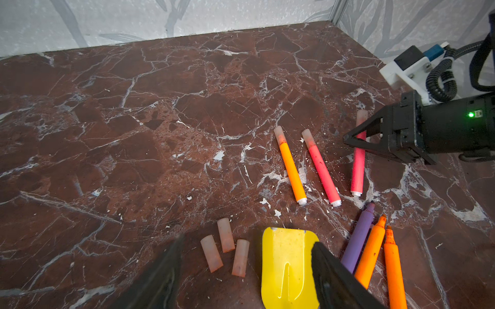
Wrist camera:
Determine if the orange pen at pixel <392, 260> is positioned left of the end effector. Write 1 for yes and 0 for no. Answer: 0
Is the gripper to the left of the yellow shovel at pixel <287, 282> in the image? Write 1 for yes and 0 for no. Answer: 1
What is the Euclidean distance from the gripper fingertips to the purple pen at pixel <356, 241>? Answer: 20.9 cm
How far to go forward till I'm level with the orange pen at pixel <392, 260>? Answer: 8.0 cm
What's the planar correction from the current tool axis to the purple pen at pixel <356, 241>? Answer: 14.8 cm to the right, 11.4 cm down
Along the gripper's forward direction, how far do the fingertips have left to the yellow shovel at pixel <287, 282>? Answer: 5.5 cm
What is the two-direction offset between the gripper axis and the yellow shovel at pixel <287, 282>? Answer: 4.9 cm to the right, 12.6 cm down
